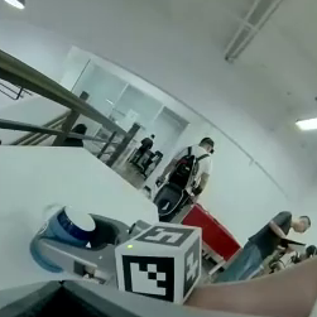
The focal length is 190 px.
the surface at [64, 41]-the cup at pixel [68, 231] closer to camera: The cup at pixel [68, 231]
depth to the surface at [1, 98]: 12 feet
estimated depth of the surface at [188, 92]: 14 feet
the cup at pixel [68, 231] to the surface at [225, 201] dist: 15 feet
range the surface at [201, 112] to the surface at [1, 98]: 15 feet
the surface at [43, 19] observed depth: 12 feet
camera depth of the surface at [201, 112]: 14 feet
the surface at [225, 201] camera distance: 15 feet
